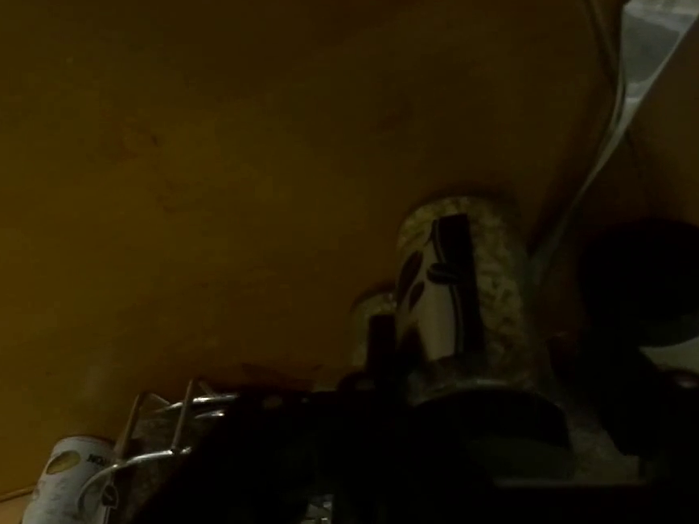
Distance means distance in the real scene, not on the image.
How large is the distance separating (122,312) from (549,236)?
0.563 feet

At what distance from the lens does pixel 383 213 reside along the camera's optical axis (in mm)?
200

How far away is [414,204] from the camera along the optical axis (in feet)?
0.65

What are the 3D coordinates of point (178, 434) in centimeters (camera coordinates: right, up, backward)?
(-7.3, -7.4, -25.7)

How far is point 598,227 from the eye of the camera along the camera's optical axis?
0.659ft

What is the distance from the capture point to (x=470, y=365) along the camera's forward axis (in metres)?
0.15

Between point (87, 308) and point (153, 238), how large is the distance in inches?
2.20

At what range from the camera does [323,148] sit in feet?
0.60

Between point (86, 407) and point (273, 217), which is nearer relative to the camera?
point (273, 217)

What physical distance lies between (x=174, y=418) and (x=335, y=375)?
7.5 centimetres

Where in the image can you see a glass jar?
[503,301]

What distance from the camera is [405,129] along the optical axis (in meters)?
0.18

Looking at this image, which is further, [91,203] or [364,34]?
[91,203]

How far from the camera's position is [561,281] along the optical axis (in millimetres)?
221

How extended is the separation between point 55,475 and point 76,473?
1.2cm

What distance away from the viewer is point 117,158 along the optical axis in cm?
18.9

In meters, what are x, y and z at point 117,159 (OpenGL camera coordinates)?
(-0.072, 0.032, -0.189)

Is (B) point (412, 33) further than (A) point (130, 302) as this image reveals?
No
